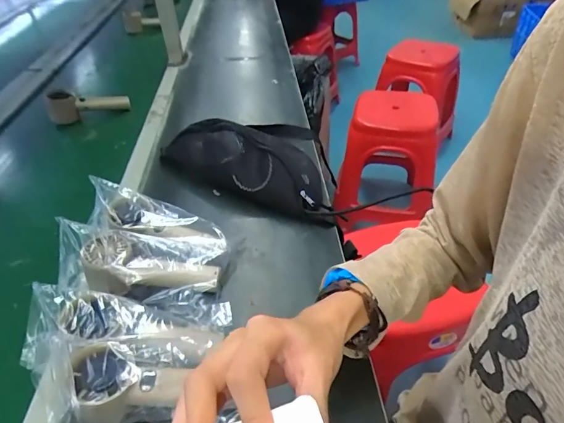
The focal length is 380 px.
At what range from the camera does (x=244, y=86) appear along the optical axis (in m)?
1.060

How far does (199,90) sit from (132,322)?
0.724 m

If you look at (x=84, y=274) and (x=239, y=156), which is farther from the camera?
(x=239, y=156)

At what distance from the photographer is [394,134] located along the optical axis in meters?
1.352

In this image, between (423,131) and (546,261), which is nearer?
(546,261)

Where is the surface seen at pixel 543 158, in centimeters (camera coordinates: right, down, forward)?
(16.8, -3.4, 24.7)

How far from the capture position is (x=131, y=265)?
1.419 feet

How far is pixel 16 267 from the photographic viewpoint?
50.1 cm

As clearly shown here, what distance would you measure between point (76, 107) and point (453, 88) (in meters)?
1.773

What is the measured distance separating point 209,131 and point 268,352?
495 millimetres

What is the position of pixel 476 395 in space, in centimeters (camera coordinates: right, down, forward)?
(13.6, 12.9, 27.0)

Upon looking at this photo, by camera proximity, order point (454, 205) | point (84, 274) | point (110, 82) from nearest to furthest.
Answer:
point (454, 205), point (84, 274), point (110, 82)

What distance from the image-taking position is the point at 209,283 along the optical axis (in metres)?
0.452

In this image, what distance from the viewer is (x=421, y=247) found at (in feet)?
1.287

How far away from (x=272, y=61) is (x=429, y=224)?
82.5 cm

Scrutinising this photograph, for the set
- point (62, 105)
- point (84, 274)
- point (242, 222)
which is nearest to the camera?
point (84, 274)

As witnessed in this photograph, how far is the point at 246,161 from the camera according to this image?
60.3 centimetres

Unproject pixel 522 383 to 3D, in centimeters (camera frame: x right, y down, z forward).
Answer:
(14.0, 10.0, 22.3)

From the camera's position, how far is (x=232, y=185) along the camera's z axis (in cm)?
60.3

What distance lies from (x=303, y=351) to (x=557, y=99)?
0.703ft

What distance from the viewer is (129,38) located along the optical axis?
1.155 meters

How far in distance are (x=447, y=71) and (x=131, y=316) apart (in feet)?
5.947
